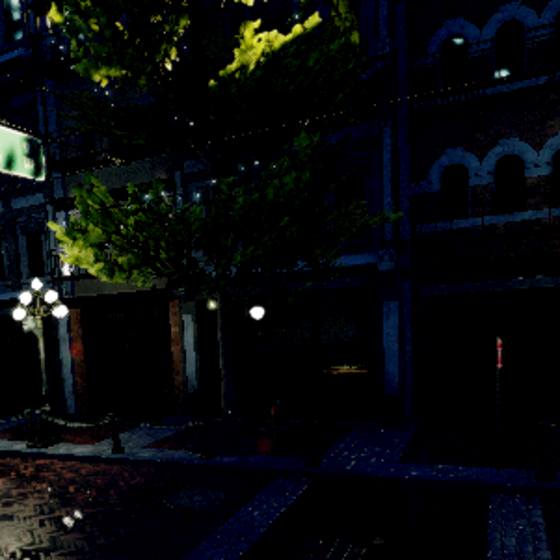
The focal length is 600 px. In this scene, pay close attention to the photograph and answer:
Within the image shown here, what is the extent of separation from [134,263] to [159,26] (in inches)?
147

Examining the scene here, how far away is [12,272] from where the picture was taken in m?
17.5

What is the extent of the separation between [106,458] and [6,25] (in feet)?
45.0

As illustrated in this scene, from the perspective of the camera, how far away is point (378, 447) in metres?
11.3

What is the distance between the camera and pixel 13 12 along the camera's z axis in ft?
58.2

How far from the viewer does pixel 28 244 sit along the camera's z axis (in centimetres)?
1754

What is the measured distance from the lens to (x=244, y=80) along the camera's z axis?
9.24 m

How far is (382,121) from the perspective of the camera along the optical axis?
14079 millimetres

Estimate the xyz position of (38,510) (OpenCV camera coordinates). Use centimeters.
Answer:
(-371, 353, 818)

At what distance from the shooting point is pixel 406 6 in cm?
1446

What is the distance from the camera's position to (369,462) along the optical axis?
1027 cm

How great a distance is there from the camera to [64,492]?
9.13m

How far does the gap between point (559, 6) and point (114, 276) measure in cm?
977

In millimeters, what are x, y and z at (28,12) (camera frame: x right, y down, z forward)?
(-7229, -7419, 17330)

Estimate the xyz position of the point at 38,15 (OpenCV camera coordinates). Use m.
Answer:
(-6.92, -7.26, 17.24)

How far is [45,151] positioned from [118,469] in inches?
414

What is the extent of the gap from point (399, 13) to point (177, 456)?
10.2 metres
